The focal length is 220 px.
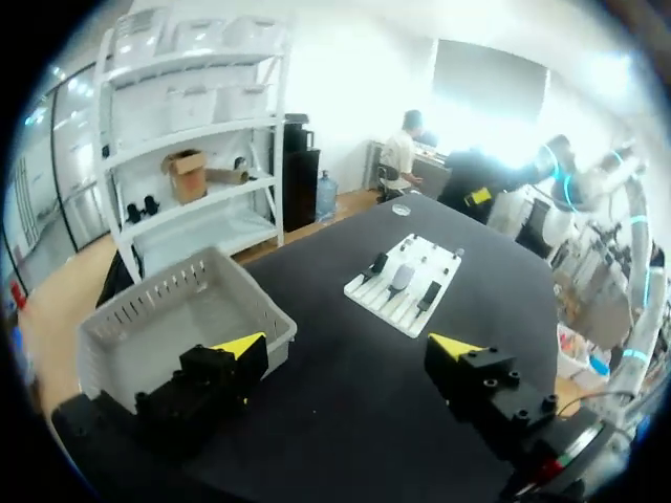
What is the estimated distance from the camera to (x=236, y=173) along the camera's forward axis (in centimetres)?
120.1

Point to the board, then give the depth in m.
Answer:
(390, 304), 0.377 m

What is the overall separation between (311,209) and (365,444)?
6.332 ft

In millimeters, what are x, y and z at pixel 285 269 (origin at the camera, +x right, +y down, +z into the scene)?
(-120, 27, 433)

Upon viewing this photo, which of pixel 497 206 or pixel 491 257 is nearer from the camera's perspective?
pixel 491 257

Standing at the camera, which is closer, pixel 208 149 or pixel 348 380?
pixel 348 380

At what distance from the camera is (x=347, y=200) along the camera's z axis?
2.51 meters

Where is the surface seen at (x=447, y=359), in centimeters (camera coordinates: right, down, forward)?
(4.4, 4.5, 8.0)

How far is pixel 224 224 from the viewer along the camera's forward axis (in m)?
1.63

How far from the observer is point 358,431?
205mm

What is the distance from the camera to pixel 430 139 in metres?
2.34

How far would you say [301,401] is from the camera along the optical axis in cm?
23.2

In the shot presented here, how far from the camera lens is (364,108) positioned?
7.013 ft

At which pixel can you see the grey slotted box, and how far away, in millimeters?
[179, 315], 301 millimeters

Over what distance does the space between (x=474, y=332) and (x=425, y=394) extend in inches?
6.50

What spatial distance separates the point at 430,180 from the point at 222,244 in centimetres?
228.0

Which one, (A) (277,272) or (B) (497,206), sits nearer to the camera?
(A) (277,272)

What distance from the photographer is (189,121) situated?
79.6cm

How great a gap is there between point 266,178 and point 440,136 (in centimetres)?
220.5
